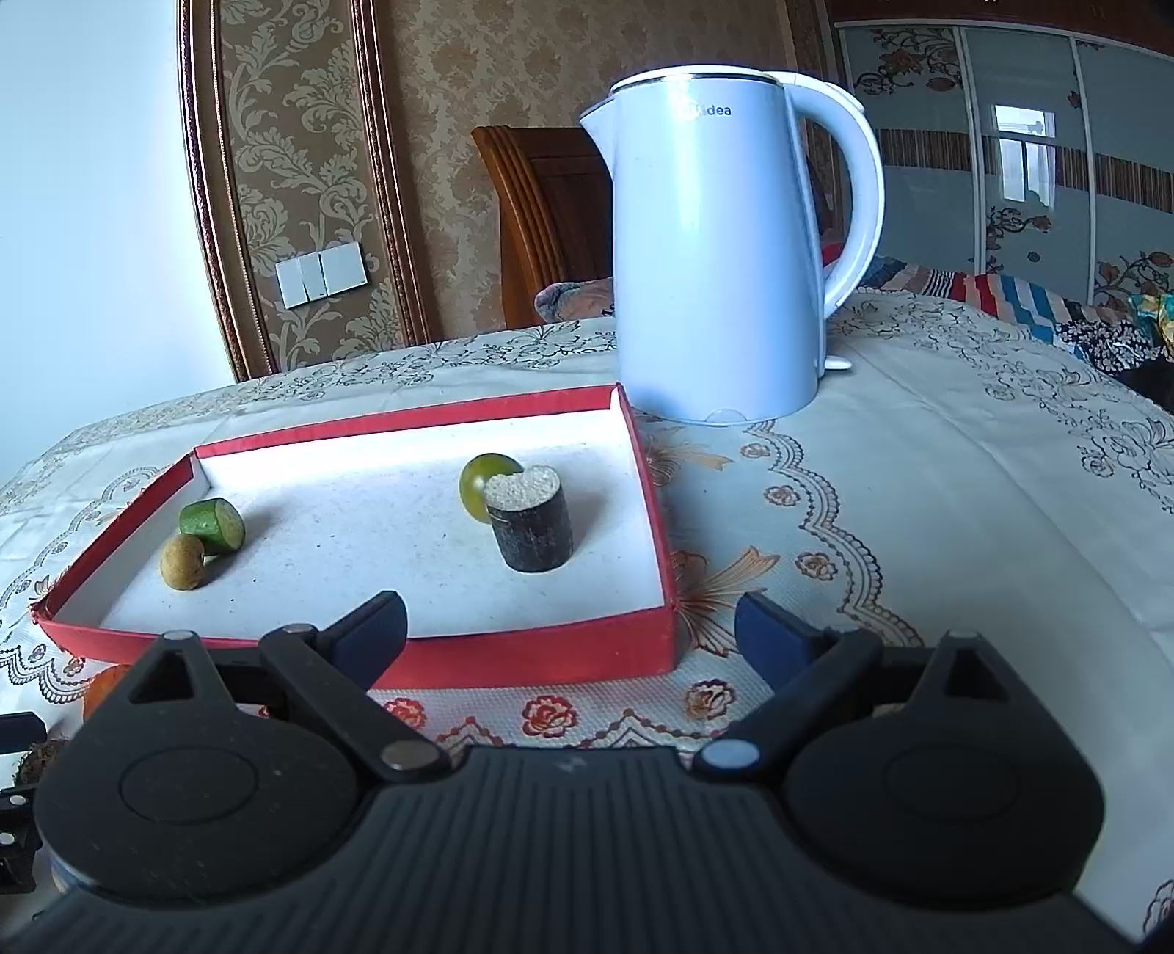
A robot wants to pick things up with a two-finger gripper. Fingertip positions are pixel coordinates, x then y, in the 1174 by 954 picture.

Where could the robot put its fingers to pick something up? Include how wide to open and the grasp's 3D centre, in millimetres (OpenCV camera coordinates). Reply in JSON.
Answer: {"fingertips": [[473, 552], [594, 528]], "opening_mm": 55, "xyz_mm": [-16, 33, 238]}

